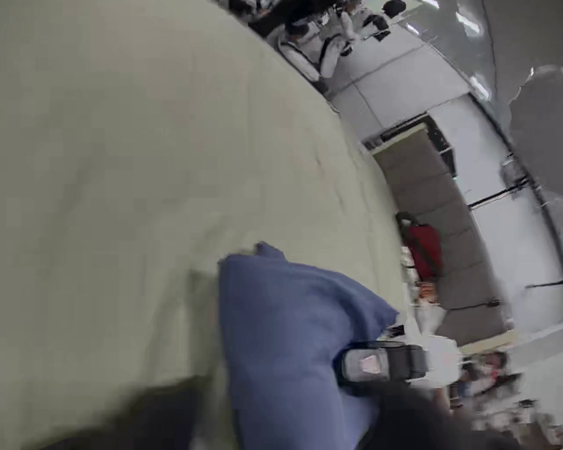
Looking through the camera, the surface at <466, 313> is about 808 mm away.
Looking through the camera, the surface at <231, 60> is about 423 mm away.
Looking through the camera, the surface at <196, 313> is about 155 mm away.
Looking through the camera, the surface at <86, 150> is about 138 mm away.
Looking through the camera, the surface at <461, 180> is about 5259 mm away.
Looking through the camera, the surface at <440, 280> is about 925 mm away.
